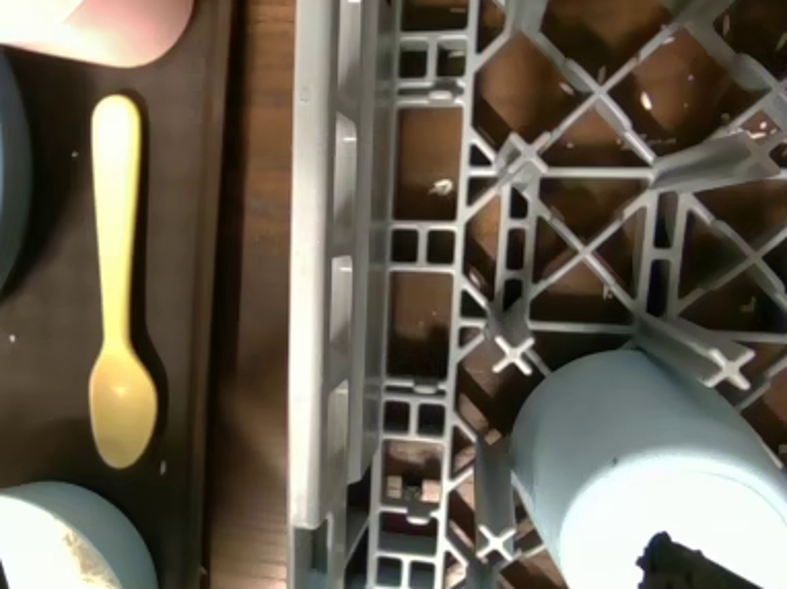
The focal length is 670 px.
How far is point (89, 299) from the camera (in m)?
0.303
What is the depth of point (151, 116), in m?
0.280
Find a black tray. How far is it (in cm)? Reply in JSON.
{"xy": [13, 365], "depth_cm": 31.8}
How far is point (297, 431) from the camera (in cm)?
18.6
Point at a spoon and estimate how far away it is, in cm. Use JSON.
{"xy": [122, 392], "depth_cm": 29.9}
